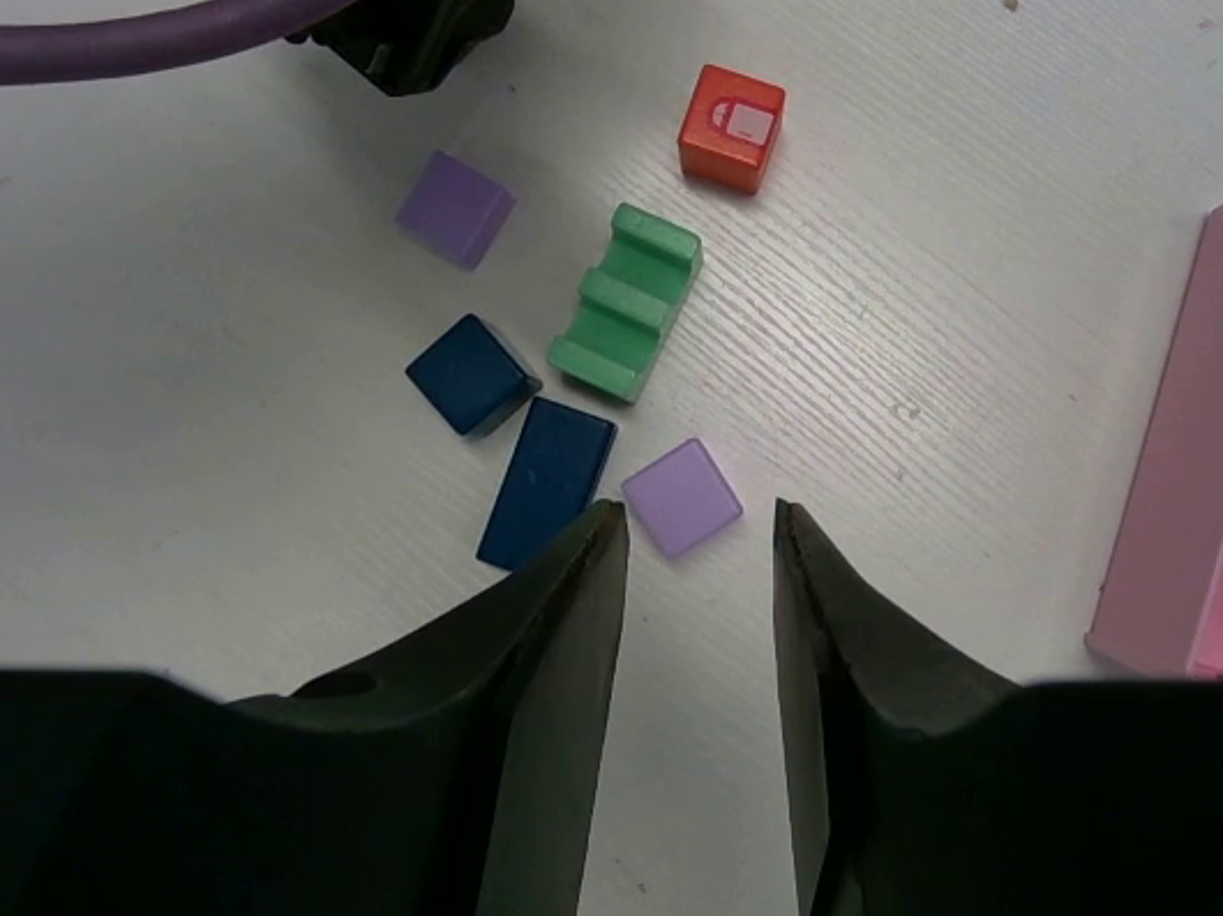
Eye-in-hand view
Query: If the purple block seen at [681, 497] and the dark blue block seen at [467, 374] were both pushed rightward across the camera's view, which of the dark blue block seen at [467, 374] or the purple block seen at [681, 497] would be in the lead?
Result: The purple block.
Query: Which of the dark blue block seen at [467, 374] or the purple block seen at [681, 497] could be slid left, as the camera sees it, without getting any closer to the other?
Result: The dark blue block.
